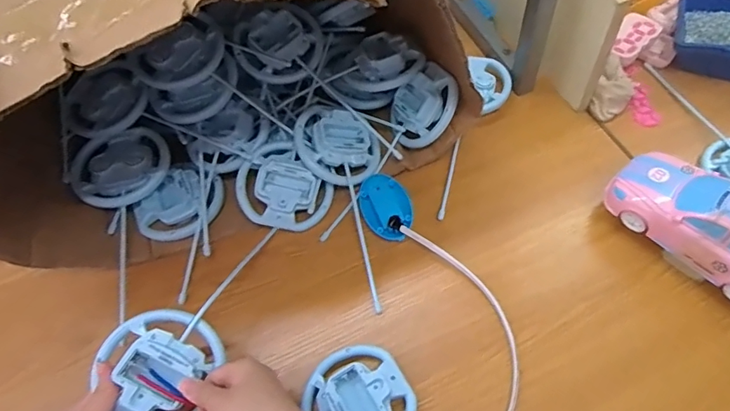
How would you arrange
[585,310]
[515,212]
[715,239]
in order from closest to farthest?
[715,239], [585,310], [515,212]

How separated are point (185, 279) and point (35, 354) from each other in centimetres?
16.0

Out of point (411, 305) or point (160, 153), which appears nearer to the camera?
point (411, 305)

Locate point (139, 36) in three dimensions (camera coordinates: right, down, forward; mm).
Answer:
(-131, -99, 290)

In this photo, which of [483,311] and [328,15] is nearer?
[483,311]

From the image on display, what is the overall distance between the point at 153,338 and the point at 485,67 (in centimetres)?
48.7

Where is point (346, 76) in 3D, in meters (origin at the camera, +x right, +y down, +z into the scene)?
(-0.019, -0.151, 0.553)

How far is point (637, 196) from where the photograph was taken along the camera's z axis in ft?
1.450

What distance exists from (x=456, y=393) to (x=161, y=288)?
0.326 metres

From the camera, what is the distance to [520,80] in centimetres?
59.2

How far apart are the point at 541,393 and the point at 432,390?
0.101m

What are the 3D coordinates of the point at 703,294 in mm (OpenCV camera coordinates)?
(349, 92, 444)

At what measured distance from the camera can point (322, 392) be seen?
418 millimetres

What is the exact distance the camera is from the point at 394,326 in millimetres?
463

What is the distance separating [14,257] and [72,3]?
0.265 m

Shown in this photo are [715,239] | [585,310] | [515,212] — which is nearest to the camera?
[715,239]

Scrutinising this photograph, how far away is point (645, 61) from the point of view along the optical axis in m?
0.599

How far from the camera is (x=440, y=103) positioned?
51.4 centimetres

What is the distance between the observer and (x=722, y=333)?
41.7 cm

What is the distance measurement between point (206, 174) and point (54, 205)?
15.3cm

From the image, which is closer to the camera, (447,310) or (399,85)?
(447,310)

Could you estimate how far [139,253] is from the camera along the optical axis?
20.93 inches

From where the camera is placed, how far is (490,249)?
49.4 cm
